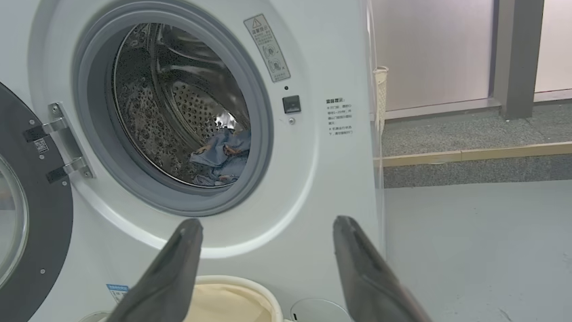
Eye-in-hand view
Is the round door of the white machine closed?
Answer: No, the door is swung open to the left.
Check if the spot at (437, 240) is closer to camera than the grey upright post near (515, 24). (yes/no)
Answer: yes
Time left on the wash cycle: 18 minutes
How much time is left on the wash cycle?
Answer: 18 minutes
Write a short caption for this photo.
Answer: A gripper reaches toward an open front-loading washing machine with blue fabric inside.
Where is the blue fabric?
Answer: in the machine's metal drum
